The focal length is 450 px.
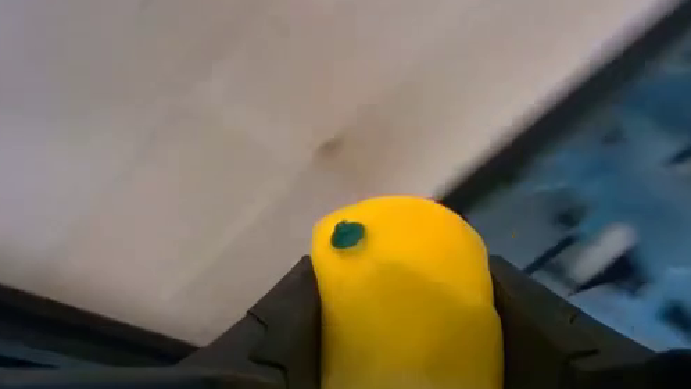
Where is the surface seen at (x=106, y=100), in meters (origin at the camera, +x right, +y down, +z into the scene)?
(-0.062, -0.024, 0.118)

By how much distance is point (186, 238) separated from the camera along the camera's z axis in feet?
0.505

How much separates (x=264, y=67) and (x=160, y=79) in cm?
2.7

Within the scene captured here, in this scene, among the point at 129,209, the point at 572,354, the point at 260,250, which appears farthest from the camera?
the point at 260,250

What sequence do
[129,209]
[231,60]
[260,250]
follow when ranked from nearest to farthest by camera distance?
[231,60] < [129,209] < [260,250]

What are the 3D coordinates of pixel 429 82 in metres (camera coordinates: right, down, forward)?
(0.026, -0.034, 0.138)

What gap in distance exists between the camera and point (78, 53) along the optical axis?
0.110m

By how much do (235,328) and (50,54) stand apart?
85 millimetres

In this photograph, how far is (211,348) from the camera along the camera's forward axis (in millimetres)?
64

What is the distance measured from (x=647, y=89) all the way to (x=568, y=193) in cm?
4.8

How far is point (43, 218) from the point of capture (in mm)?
136

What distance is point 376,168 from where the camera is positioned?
0.154m

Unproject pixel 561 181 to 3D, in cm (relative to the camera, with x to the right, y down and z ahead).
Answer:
(8.7, -0.5, 17.7)

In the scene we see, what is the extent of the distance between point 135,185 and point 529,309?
0.375 ft

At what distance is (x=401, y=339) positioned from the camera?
0.263 ft

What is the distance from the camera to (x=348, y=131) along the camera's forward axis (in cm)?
14.2

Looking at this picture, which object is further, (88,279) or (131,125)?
(88,279)

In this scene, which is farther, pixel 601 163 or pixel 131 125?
pixel 601 163

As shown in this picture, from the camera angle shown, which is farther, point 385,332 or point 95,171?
point 95,171

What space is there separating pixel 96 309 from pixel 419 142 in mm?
130

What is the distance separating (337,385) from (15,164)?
106mm

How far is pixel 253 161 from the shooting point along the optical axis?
0.141 metres

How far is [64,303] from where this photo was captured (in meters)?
0.156
